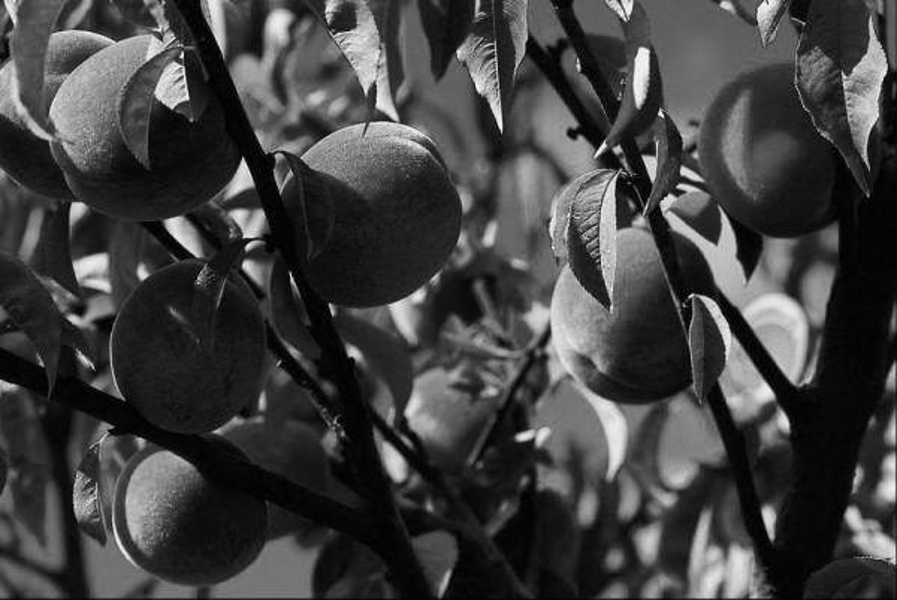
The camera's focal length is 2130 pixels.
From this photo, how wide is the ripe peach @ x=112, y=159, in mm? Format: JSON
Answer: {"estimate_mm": 71}
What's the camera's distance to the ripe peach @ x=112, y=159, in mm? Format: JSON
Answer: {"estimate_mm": 802}
